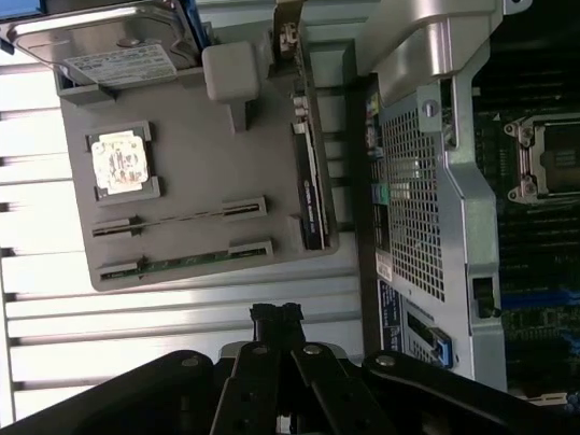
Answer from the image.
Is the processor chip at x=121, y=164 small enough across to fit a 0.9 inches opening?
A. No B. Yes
A
